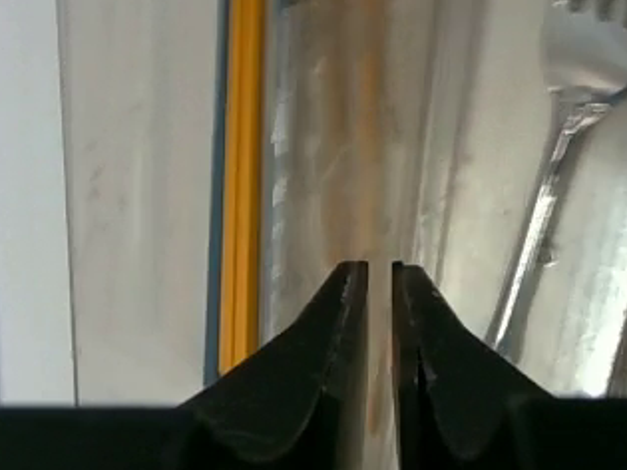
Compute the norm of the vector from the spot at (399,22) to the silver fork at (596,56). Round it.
Straight line: 6 cm.
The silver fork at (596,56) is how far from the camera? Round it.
18 cm, roughly.
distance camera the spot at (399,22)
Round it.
Estimated at 21 cm.
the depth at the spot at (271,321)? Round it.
It's 27 cm away.
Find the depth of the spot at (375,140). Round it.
The camera is 22 cm from the spot at (375,140).
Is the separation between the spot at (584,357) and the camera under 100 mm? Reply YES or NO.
NO.
